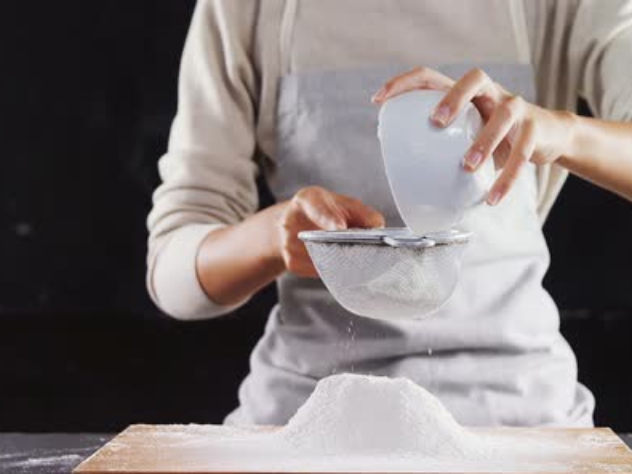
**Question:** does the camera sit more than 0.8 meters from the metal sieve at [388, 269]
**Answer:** yes

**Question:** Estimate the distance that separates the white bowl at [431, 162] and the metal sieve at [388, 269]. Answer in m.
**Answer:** approx. 0.13 meters

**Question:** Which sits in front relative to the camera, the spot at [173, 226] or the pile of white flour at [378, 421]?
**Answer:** the pile of white flour at [378, 421]

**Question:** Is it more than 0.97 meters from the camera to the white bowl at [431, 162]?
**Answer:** yes

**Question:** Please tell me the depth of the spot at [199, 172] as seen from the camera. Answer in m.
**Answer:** approx. 1.88 meters

